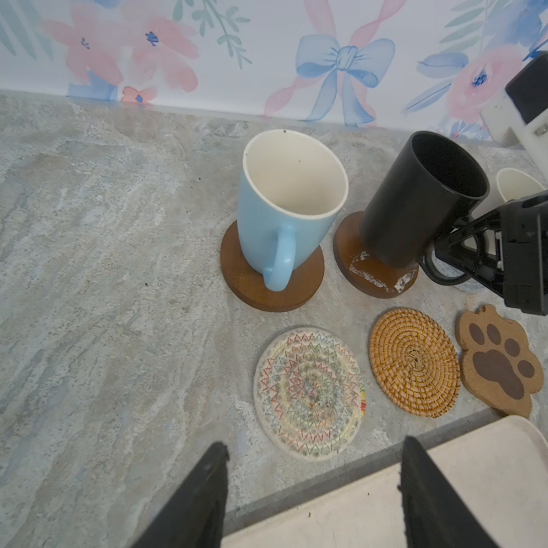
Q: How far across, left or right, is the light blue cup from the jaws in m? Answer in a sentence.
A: The lateral move that lines the hand up with the light blue cup is 0.010 m left.
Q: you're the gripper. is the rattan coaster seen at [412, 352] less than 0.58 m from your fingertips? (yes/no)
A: yes
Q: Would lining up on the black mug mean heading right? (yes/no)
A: yes
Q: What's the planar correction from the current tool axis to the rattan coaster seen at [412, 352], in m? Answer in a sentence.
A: The in-plane displacement from the gripper axis to the rattan coaster seen at [412, 352] amounts to 0.112 m right and 0.120 m down.
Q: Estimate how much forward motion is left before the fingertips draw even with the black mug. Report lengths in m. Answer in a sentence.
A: Ignoring sideways offset, the black mug is ahead of the fingertips along the gripper's axis by 0.192 m.
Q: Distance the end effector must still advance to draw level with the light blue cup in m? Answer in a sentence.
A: Counting only the direction the gripper points, the light blue cup is ahead of the jaw tips by 0.222 m.
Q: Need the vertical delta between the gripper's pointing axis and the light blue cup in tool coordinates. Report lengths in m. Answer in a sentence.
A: The gripper's vertical error to the light blue cup, expressed in its own frame, is 0.040 m up.
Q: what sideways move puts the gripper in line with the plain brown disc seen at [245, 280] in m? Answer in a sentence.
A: Lining my fingers up with the plain brown disc seen at [245, 280] takes a sideways move of 0.058 m left.
